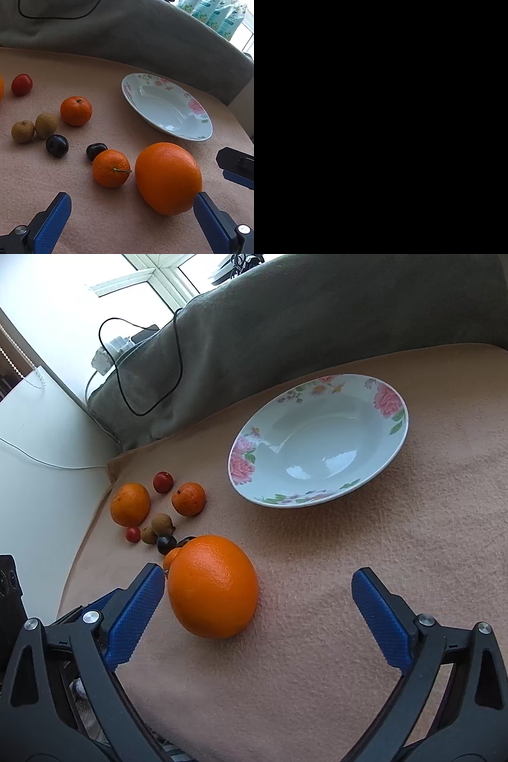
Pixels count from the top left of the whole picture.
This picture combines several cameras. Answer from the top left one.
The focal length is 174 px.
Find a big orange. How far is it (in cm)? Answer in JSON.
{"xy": [168, 177], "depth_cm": 14.6}
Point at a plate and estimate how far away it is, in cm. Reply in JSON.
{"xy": [195, 131], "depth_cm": 28.5}
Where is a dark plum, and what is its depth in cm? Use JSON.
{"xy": [96, 151], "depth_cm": 17.7}
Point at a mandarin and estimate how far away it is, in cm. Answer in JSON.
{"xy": [111, 167], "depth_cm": 15.5}
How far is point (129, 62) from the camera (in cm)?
35.6
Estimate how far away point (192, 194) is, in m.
0.146
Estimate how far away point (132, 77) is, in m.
0.299
